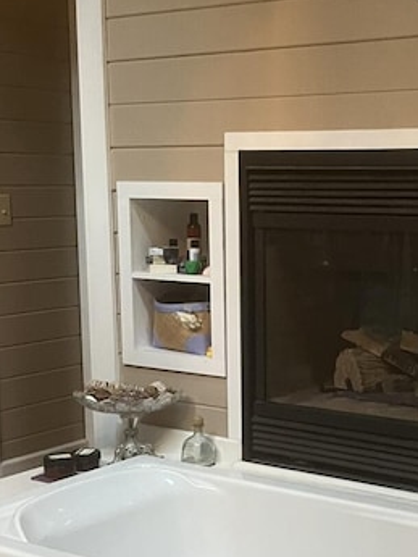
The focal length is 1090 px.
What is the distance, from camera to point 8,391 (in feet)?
14.3

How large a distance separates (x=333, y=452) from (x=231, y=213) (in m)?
0.71

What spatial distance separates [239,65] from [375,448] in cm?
108

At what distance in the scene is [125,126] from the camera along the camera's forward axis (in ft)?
10.7

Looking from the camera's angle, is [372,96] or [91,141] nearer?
[372,96]

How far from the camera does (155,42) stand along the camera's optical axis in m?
3.15

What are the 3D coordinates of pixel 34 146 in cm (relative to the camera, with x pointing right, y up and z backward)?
(-68, 51, -445)

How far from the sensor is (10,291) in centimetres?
436

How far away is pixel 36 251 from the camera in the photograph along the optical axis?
446cm

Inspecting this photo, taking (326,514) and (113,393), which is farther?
(113,393)

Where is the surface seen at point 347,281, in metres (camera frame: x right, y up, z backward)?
(0.38, -0.01, -2.94)

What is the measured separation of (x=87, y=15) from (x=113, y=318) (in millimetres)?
881

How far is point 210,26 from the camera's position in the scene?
3.02 meters

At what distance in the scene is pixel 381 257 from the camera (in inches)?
112

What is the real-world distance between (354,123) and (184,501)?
1.08 meters

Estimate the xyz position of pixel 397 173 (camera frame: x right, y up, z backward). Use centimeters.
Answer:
(47, 26, -269)

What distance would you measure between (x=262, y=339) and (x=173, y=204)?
0.55 m

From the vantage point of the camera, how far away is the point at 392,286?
285 centimetres

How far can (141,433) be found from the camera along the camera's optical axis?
3.27m

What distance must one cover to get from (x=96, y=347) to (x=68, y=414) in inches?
51.2
